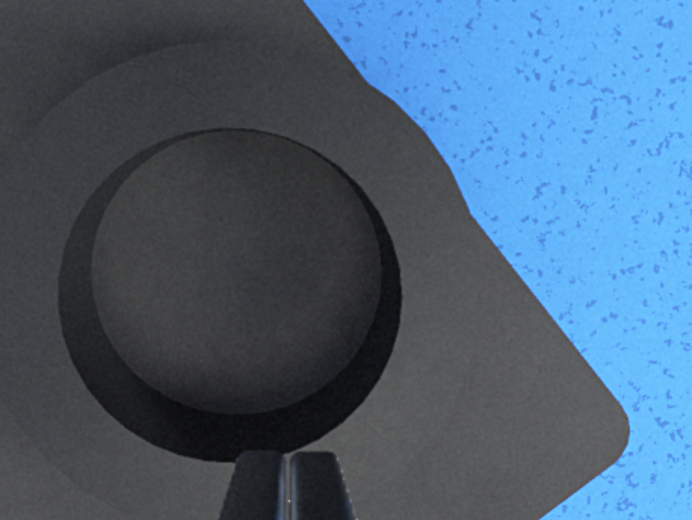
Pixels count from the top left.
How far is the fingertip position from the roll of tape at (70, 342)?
2.3 inches.
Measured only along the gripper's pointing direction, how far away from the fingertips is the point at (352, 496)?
0.8 inches.
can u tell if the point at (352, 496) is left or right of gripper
Right.
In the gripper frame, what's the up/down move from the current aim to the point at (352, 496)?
0.7 inches down.
